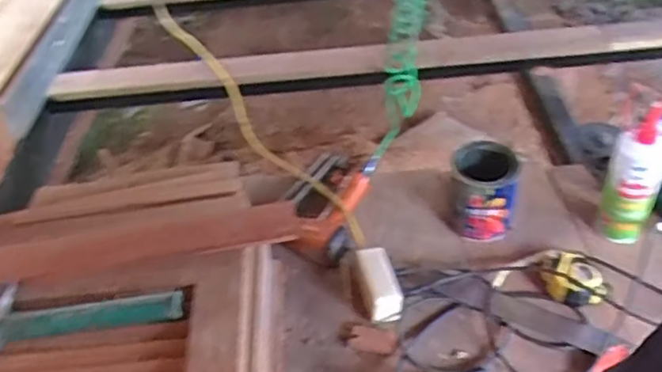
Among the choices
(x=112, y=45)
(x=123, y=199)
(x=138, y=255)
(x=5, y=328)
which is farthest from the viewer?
(x=112, y=45)

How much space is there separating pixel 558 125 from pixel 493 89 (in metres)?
1.21

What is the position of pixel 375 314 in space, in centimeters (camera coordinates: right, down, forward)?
(6.4, 18.5, 87.9)

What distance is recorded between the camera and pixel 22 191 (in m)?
1.35

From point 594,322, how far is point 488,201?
22.4 centimetres

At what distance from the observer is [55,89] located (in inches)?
57.78

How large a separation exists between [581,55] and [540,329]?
85.1 centimetres

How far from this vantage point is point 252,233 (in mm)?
788

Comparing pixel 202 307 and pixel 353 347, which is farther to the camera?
pixel 353 347

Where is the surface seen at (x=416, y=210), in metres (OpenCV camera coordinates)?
(0.143, 0.040, 1.022)

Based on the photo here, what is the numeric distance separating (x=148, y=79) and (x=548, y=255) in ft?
3.18

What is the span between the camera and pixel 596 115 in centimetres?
271.2

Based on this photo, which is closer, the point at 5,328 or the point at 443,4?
the point at 5,328

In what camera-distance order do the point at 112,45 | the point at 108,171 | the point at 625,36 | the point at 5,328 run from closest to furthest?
1. the point at 5,328
2. the point at 625,36
3. the point at 112,45
4. the point at 108,171

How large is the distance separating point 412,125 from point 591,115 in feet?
2.57

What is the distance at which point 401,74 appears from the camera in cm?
133.5

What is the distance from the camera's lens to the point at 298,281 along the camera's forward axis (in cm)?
93.7

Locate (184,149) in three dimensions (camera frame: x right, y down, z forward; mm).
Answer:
(-587, -144, 2446)

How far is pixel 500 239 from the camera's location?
96.5 centimetres

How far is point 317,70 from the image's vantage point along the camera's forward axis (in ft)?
4.86

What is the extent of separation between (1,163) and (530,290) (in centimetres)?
101.3

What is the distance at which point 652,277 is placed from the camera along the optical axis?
0.97 metres

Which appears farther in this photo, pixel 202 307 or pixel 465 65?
pixel 465 65
